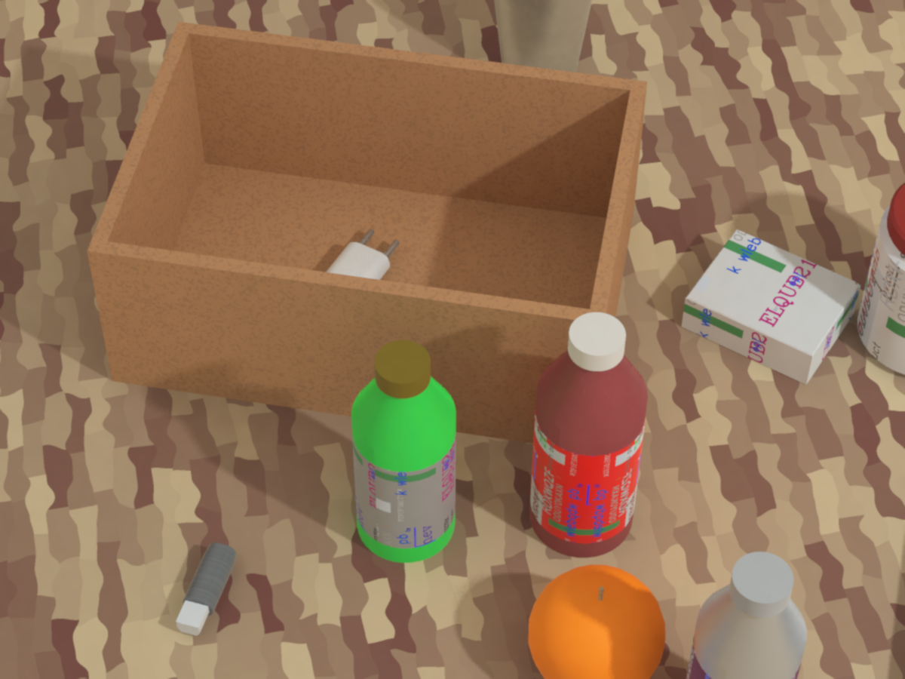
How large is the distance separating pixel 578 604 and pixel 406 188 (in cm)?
38.4

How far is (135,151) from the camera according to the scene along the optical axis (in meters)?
1.25

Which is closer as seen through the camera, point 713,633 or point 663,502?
point 713,633

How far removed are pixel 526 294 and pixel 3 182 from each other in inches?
14.31

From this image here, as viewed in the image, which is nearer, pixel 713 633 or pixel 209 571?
pixel 713 633

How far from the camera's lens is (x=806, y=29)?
1500mm

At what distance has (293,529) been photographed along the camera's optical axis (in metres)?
1.22

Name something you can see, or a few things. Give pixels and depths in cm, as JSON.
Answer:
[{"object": "box", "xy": [771, 305], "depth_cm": 129.3}]

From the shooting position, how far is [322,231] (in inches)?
53.82

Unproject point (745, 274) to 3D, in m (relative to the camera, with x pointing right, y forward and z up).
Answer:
(0.184, 1.310, 0.041)

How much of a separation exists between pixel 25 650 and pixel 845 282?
0.55 metres

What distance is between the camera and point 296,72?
4.350ft

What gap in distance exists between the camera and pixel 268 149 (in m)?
1.39

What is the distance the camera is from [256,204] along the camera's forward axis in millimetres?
1383

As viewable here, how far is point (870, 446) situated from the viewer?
1.26 meters

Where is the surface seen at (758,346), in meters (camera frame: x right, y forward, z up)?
(0.190, 1.291, -0.004)

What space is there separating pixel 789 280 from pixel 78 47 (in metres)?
0.54

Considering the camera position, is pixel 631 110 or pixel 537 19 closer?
pixel 631 110
